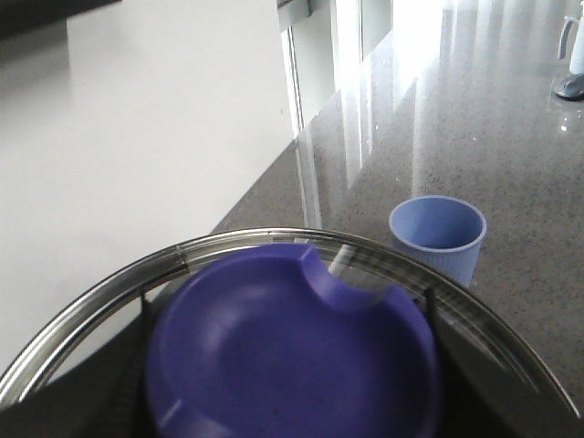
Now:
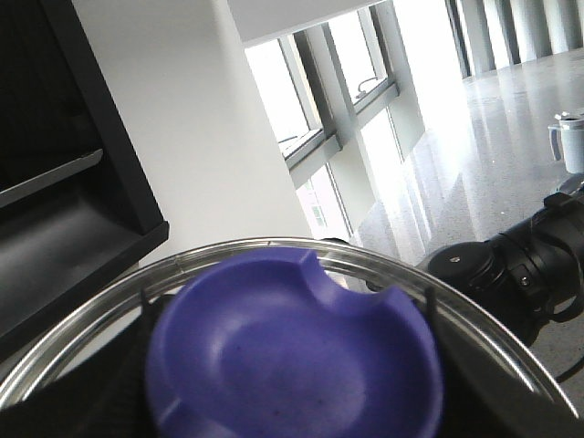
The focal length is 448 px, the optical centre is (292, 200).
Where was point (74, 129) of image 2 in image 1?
out of view
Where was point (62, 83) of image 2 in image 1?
out of view
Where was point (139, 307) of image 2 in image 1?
on the gripper
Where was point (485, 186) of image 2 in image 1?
[479, 74]
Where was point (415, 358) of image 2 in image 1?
on the gripper
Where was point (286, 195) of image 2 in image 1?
[267, 27]
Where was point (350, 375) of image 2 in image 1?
moved
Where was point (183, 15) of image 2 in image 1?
out of view
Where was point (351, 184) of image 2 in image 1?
[312, 63]
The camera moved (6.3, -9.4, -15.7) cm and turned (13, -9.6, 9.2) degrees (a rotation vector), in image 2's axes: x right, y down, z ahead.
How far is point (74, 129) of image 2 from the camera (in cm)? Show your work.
In image 1: out of view, so can't triangulate
Depth by eye ~ 47.1 cm
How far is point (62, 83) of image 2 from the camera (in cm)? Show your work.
In image 1: out of view, so can't triangulate
Depth by eye ~ 45.0 cm
